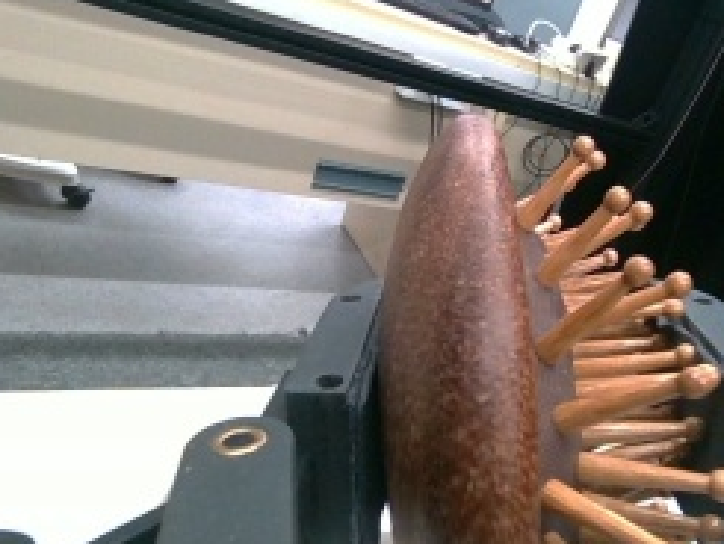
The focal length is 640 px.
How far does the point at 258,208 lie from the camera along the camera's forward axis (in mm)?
2046

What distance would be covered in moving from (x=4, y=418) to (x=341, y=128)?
1104 millimetres

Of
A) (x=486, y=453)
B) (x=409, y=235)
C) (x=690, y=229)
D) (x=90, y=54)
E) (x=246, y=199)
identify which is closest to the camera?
(x=486, y=453)

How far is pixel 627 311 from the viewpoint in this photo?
0.089 m

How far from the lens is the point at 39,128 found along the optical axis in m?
1.213

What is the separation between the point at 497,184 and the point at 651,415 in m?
0.039

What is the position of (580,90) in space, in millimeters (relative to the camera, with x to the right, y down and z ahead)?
(519, -432, 1477)

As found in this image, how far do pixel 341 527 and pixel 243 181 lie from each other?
1.345 m

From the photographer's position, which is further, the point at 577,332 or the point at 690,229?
the point at 690,229

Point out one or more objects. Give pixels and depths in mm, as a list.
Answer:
- bristles [633,341]: 95 mm
- brush [462,385]: 69 mm

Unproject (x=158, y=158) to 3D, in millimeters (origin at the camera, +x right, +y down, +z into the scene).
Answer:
(-382, -216, 1304)

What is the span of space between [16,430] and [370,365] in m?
0.303

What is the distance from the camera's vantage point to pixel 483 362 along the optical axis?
0.228 feet

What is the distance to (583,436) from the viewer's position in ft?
0.273

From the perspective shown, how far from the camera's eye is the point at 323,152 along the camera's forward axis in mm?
1398

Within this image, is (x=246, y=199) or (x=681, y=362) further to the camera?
(x=246, y=199)

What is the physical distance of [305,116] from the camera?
52.64 inches

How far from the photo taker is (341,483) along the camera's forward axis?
0.259 ft
